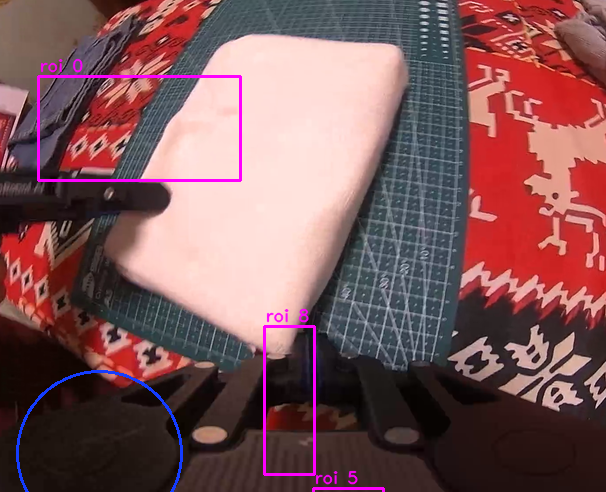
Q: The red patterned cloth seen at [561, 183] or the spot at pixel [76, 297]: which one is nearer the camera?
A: red patterned cloth seen at [561, 183]
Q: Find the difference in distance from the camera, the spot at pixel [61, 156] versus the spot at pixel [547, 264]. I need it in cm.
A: 16.4
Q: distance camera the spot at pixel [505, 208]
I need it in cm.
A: 18.3
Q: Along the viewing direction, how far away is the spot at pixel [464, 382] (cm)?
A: 7.3
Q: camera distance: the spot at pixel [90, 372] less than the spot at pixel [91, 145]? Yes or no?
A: Yes
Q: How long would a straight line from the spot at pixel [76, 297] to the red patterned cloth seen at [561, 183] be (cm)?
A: 41.2
